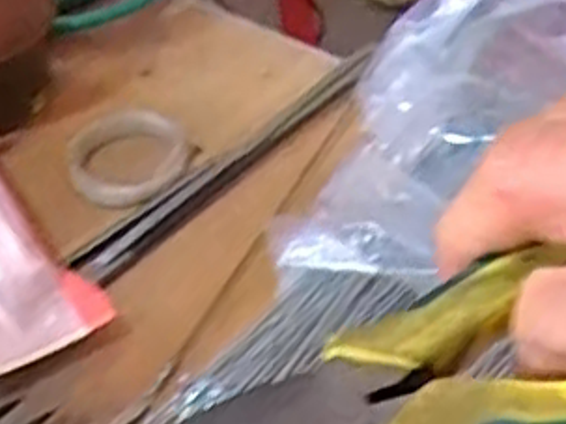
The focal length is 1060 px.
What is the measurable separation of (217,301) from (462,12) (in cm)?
13.2

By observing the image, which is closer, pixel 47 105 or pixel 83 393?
pixel 83 393

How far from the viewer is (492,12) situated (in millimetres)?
373

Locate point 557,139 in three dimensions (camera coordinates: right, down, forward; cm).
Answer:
(4.9, -1.3, 19.0)

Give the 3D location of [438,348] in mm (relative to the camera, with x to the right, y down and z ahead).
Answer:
(28, 25, 193)

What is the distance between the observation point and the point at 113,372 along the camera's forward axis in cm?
34.5

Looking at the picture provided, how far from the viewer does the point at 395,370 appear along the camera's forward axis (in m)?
0.193

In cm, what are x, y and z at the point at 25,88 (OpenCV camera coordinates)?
(-11.1, -5.3, 45.6)

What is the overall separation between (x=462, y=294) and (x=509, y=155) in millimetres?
27

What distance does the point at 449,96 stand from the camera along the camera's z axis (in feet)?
1.159

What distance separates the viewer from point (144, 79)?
0.476m

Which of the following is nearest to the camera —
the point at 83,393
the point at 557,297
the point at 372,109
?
the point at 557,297

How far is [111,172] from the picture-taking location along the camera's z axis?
412 millimetres

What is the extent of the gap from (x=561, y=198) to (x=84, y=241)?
0.244 m

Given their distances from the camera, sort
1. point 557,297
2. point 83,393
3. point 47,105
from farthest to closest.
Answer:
point 47,105 > point 83,393 > point 557,297

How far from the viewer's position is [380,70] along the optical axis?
15.06 inches

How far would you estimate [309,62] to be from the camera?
0.474 m

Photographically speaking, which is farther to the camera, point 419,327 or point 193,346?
point 193,346

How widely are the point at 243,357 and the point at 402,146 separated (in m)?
0.091

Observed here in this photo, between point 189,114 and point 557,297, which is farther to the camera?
point 189,114

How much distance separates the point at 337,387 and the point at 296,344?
13.6 cm

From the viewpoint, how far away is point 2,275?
34.8cm
